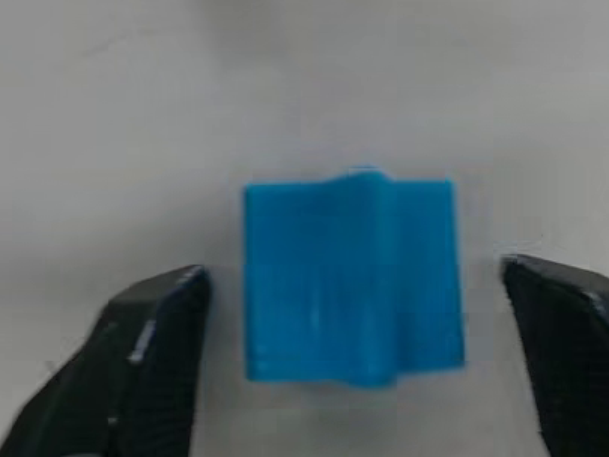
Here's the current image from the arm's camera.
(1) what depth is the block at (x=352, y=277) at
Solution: 8.6 cm
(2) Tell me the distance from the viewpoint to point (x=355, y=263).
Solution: 8.6 cm
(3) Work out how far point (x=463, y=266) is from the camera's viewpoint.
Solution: 10.2 cm
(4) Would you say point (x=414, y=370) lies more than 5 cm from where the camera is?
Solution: yes
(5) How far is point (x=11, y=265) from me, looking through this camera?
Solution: 9.8 cm
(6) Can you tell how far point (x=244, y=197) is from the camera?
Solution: 10.0 cm
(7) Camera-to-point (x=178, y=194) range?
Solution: 10.1 cm
